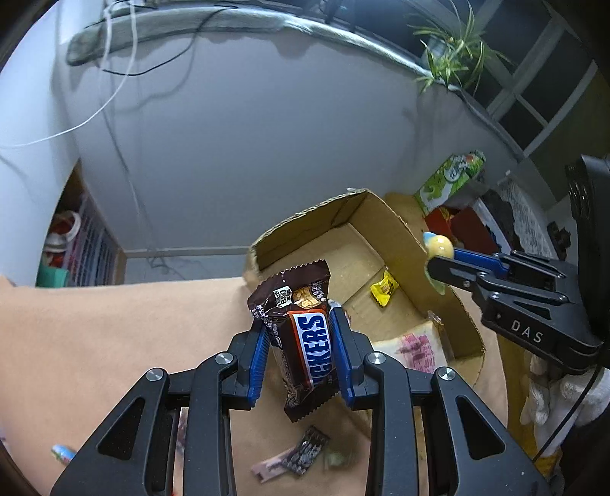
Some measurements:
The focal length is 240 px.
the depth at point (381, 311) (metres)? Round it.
~0.25 m
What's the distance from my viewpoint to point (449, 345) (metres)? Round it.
~0.21 m
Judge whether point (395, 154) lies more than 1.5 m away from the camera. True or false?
False
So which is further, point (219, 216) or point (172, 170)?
Point (219, 216)
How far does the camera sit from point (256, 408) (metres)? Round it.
~0.17 m
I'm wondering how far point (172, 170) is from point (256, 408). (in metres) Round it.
~0.56 m
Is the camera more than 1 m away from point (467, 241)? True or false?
False
